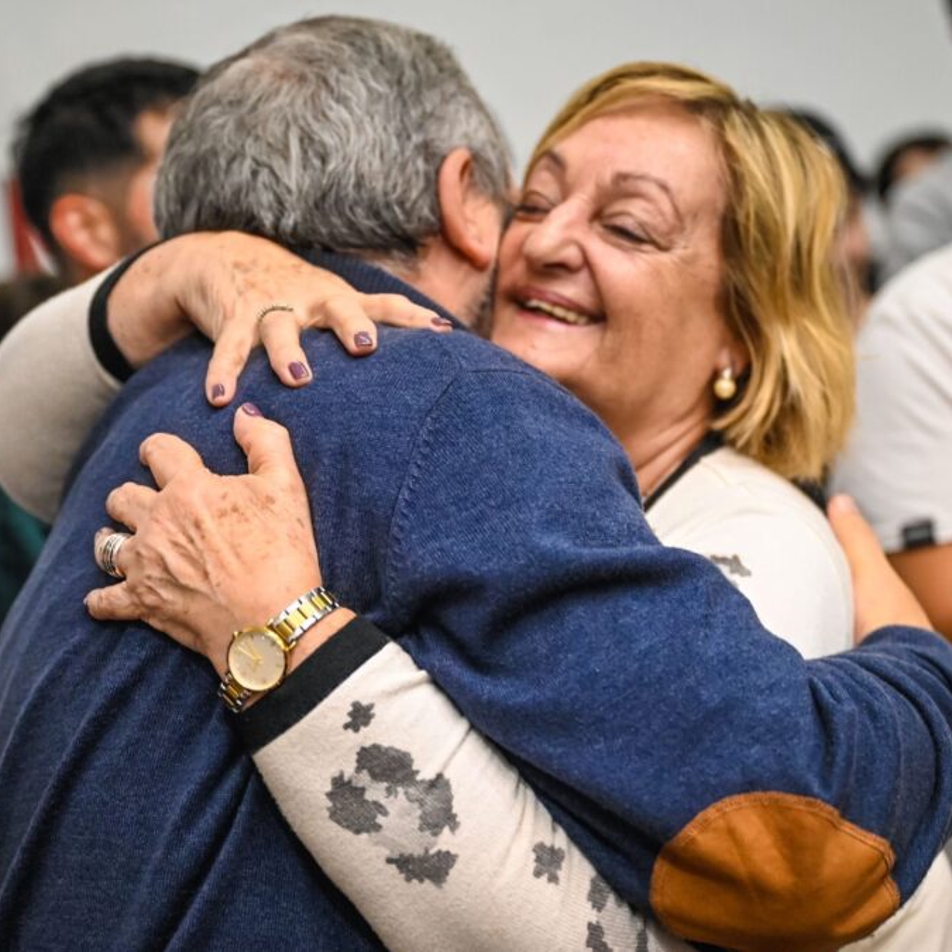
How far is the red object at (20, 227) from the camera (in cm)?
459.4
